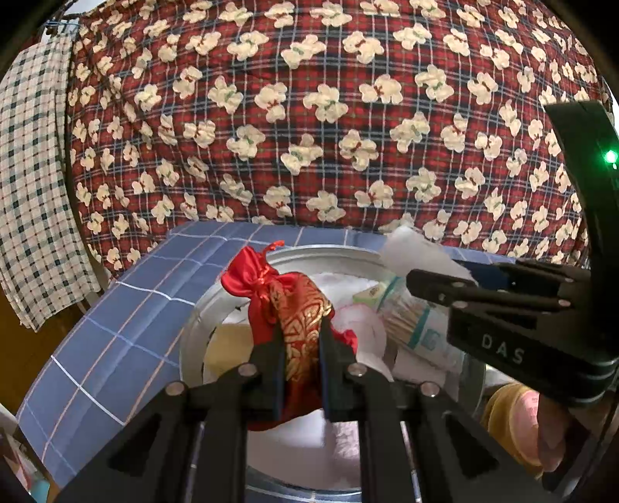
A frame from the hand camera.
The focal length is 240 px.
Question: Out of the spot at (479,393) and the spot at (204,153), which one is the farther away?
Answer: The spot at (204,153).

Question: depth from camera for the spot at (238,437)
Measure in m.
Answer: 0.048 m.

Question: Determine whether the spot at (369,377) is positioned at a distance of less than 0.06 m from the camera. Yes or no?
Answer: No.

Question: Tell me the distance between the camera and the spot at (386,380). Measure in m.
Answer: 0.071 m.

Question: Which one is deeper in the image, the spot at (226,301) or the spot at (290,216)?
Answer: The spot at (290,216).

Question: Taking depth into account, what's the distance between the spot at (290,216) and the spot at (238,437)? Measure in m.
Answer: 0.463 m.

